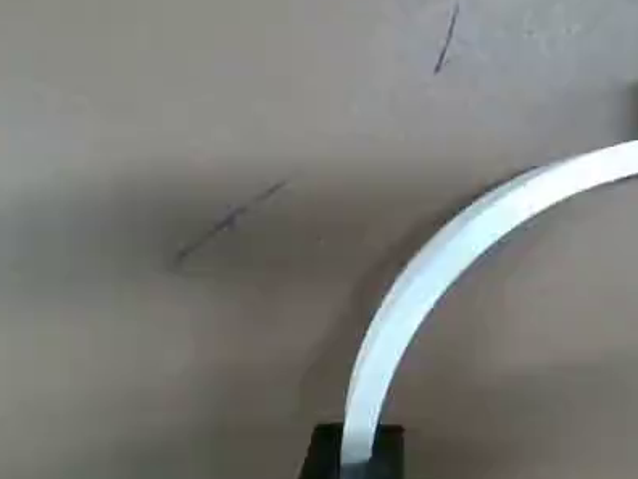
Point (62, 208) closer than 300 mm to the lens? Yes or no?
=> Yes
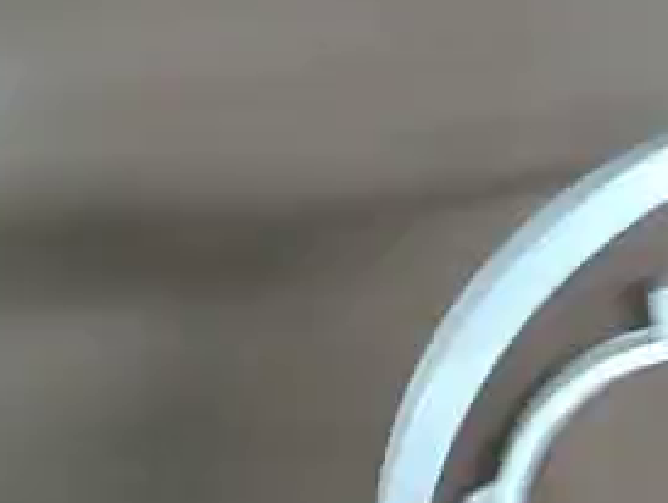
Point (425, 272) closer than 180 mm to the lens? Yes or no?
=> No
